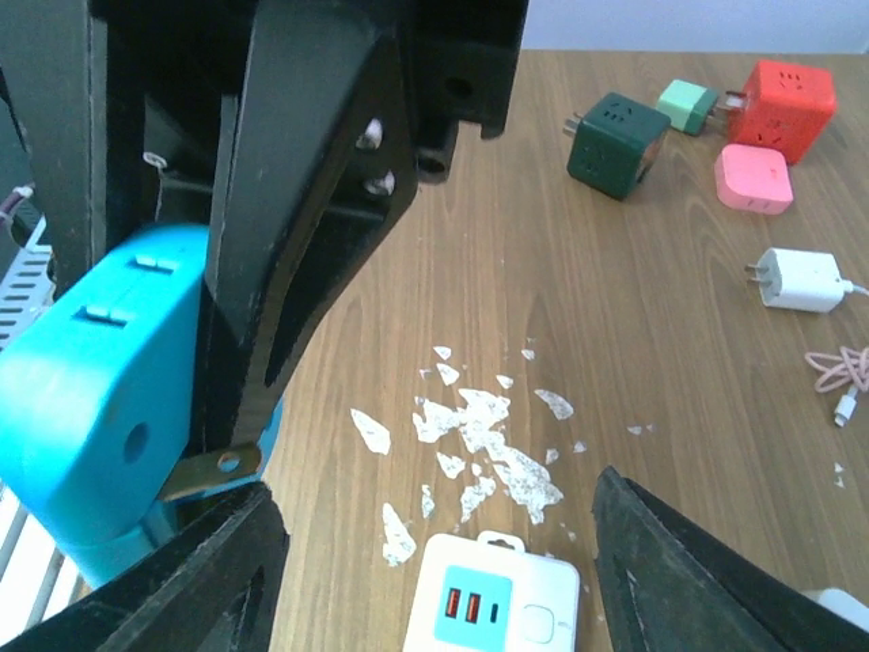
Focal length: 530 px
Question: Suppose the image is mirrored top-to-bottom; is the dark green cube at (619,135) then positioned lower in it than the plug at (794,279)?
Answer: yes

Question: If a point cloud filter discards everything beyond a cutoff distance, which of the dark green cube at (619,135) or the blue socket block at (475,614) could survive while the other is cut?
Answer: the blue socket block

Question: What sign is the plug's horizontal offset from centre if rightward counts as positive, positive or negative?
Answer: positive

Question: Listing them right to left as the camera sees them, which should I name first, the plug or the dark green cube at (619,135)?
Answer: the plug

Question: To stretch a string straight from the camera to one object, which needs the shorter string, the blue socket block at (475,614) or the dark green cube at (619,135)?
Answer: the blue socket block

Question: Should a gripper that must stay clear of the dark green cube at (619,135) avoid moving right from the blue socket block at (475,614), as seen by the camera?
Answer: yes

